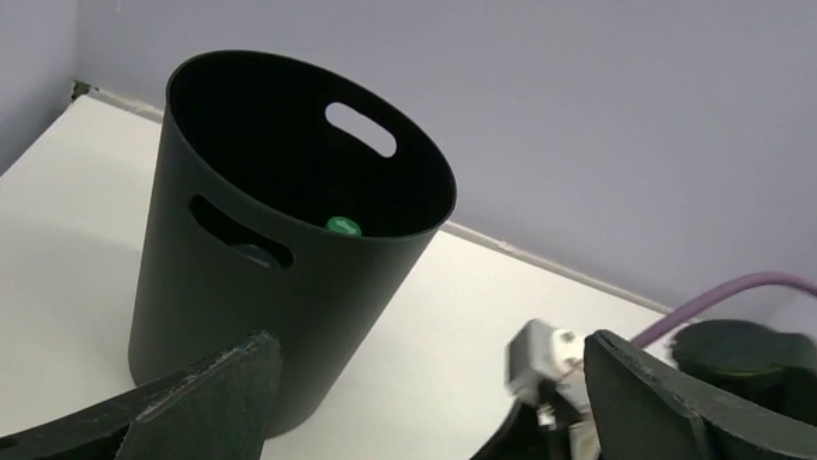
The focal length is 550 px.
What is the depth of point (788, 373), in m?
0.252
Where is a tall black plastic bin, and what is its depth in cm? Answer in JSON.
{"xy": [288, 231], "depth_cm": 29.1}
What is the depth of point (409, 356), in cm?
60.6
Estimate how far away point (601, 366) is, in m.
0.136
